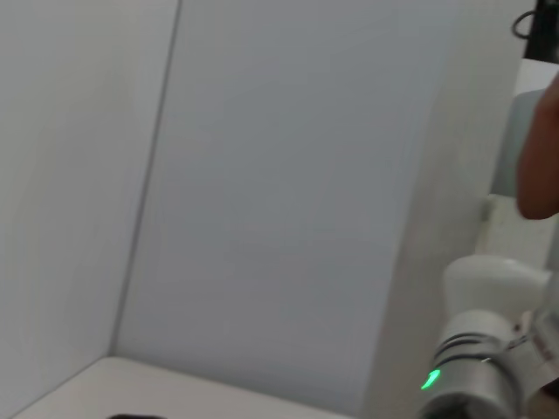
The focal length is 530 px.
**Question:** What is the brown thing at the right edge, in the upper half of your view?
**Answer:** Part of a person's bare arm

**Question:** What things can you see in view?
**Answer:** Pale panels, a white surface, white robot-like equipment, part of a person's arm

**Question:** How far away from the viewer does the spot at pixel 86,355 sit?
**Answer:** Along the camera's viewing axis, the spot at pixel 86,355 is 29.6 inches out.

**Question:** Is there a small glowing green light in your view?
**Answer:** Yes, there is

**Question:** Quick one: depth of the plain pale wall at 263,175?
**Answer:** From the viewpoint of this photo, the plain pale wall at 263,175 is 30.5 inches away.

